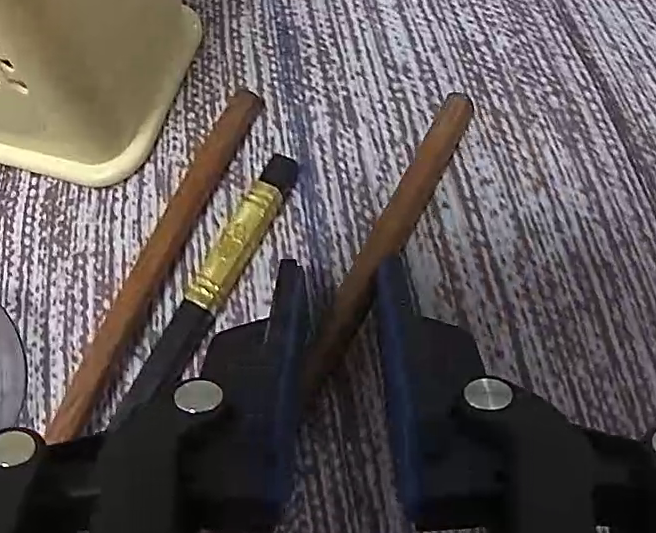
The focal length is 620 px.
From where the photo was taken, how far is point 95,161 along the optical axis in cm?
14.6

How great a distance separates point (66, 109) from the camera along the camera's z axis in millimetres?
126

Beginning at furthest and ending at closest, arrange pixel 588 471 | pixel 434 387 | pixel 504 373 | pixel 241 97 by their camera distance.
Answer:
pixel 241 97 → pixel 504 373 → pixel 434 387 → pixel 588 471

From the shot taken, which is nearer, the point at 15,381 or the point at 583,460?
the point at 583,460

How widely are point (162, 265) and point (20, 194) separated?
5.0cm

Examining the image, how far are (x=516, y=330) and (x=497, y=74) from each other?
7.1 cm

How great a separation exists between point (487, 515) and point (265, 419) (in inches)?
1.28

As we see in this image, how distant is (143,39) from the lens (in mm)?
139

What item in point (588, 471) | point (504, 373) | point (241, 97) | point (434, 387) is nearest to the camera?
point (588, 471)

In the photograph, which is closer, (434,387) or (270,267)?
(434,387)

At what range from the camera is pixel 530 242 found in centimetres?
13.5

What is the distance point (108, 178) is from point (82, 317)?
1.42 inches

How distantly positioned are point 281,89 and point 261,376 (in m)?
0.093

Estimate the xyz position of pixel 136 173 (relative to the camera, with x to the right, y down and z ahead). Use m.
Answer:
(-0.049, -0.022, 0.151)

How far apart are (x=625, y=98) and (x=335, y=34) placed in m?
0.083

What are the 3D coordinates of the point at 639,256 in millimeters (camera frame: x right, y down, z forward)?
(72, 1, 131)

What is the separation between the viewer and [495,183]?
0.465 feet

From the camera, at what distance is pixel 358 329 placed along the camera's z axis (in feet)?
0.432

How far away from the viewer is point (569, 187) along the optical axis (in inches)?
5.47

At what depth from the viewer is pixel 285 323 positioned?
0.102m

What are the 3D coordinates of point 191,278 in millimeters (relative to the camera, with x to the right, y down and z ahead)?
(-31, 3, 139)

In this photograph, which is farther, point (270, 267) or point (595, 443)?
point (270, 267)

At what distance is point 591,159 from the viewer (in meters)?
0.141
